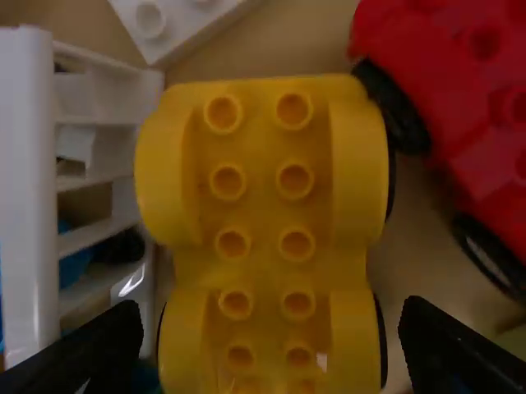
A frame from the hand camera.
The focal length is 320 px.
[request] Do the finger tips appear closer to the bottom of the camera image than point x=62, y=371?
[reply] no
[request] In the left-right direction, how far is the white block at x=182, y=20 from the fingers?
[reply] left 2.6 cm
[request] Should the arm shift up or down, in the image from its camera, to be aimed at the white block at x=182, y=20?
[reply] up
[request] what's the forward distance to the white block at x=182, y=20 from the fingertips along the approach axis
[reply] 3.6 cm
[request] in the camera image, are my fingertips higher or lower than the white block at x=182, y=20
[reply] lower
